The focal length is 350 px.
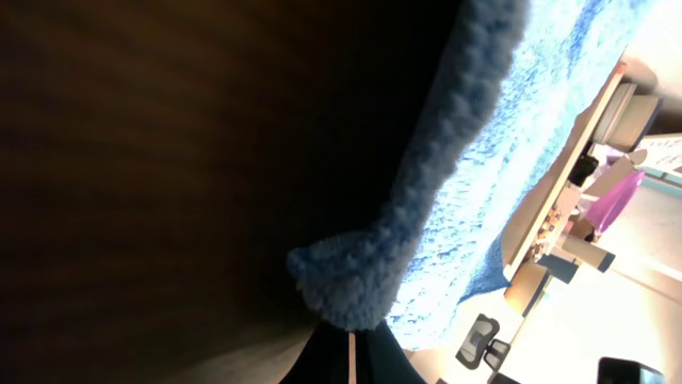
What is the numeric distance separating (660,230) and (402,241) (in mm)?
3053

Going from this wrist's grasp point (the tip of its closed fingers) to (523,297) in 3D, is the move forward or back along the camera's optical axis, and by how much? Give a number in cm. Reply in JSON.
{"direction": "forward", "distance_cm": 90.2}

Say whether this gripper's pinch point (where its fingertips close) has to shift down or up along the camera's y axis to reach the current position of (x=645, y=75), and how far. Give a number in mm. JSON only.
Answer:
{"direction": "up", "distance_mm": 351}

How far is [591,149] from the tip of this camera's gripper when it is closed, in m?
1.261

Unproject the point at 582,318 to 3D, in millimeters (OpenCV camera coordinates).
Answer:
(1874, 986, 2692)

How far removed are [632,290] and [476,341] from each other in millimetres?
1330

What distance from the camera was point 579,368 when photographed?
2.663 metres

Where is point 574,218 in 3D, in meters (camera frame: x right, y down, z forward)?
(1.032, 0.113, 1.533)

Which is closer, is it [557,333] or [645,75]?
[645,75]

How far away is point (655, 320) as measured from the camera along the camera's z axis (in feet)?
8.069

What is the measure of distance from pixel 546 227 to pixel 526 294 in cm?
20.8

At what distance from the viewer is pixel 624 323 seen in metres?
2.548

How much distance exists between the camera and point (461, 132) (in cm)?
9.3

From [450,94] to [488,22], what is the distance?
19mm

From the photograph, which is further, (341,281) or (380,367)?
(341,281)

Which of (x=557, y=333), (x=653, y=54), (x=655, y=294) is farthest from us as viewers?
(x=557, y=333)

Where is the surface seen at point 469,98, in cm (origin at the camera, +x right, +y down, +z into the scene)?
(3.3, -2.4, 8.9)

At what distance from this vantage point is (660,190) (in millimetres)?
2261

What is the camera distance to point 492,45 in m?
0.086

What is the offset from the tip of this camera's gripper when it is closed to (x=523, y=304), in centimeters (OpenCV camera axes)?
(52.2, 28.9, 90.0)

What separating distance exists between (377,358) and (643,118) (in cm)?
123.5

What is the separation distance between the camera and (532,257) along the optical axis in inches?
43.02

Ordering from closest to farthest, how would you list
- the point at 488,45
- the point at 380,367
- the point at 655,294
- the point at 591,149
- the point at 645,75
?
1. the point at 380,367
2. the point at 488,45
3. the point at 645,75
4. the point at 591,149
5. the point at 655,294

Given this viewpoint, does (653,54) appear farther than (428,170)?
Yes

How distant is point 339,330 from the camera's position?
0.074 meters

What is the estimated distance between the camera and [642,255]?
238.1 centimetres

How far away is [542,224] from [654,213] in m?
1.964
